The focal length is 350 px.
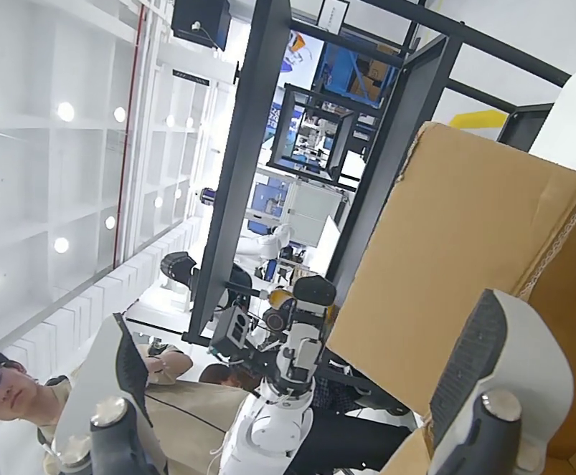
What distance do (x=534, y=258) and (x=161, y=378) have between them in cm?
106.0

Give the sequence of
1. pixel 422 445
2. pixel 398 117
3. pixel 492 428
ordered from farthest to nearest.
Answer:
pixel 398 117
pixel 422 445
pixel 492 428

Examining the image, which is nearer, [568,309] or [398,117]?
[568,309]

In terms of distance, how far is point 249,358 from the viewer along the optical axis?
0.459 metres

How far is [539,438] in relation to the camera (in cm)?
6.3

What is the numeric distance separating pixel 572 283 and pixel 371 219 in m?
0.607

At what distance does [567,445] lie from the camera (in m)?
0.247

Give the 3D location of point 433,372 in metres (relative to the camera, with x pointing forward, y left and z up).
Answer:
(0.237, -0.103, -0.101)

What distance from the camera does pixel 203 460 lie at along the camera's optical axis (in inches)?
33.20

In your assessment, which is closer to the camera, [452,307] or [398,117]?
[452,307]

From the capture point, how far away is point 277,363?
0.446 m

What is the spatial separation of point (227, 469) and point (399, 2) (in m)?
0.844

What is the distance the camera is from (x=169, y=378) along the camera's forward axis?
1021mm

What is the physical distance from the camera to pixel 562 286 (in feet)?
0.644

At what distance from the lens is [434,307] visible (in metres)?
0.228

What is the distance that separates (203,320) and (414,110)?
67.1cm

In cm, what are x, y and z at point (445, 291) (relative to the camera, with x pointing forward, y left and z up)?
(22.3, -10.2, -3.9)

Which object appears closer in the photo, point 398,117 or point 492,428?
point 492,428

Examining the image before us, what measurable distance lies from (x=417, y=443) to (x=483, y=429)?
0.874 feet

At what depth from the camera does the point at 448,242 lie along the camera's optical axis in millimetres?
217

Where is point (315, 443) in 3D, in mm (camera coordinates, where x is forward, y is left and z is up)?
(806, -61, -521)

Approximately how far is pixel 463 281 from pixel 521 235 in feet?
0.145

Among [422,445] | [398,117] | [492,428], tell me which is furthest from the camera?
[398,117]
